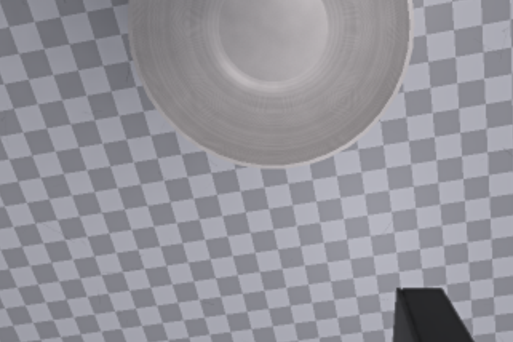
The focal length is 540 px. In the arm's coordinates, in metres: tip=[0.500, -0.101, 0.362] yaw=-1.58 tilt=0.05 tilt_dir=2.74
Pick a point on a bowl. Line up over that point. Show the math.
Bowl: at (270, 23)
Where the gripper would land: (275, 22)
Offset right in the image ≈ -0.003 m
Offset up in the image ≈ -0.001 m
Image right, in the arm's axes = (cos(yaw), sin(yaw)) = (cos(-1.58), sin(-1.58)) = (-0.009, -1.000)
Image up, in the arm's axes = (-sin(yaw), cos(yaw)) = (1.000, -0.009)
Move = offset right · image right + offset up · image up = -0.003 · (-0.009, -1.000) + (-0.001) · (1.000, -0.009) = (-0.001, 0.003) m
Goal = tip + move = (0.500, -0.101) + (-0.001, 0.003) = (0.499, -0.098) m
Length of the move = √((-0.001)² + 0.003²) = 0.003 m
Already lined up (within 0.02 m)? 0.003 < 0.02, so yes
